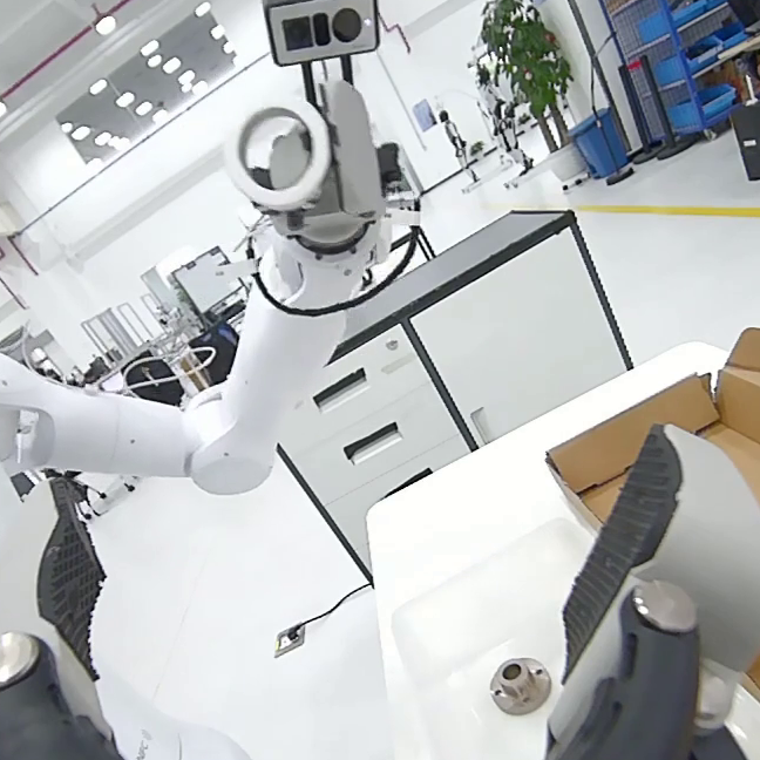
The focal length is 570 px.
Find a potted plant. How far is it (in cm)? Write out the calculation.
Position in the image: (528, 56)
Opposite edges: (509, 83), (560, 50)
Span in the image = √((560 − 509)² + (83 − 50)²) = 61 px
Actual span ≈ 44.0 cm
Distance from the camera = focal length × actual span ÷ span in the image = 570 × 44.0 ÷ 61 = 411.1 cm
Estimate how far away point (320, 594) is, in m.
2.12
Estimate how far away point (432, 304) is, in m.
1.07
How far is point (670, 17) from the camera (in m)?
3.61
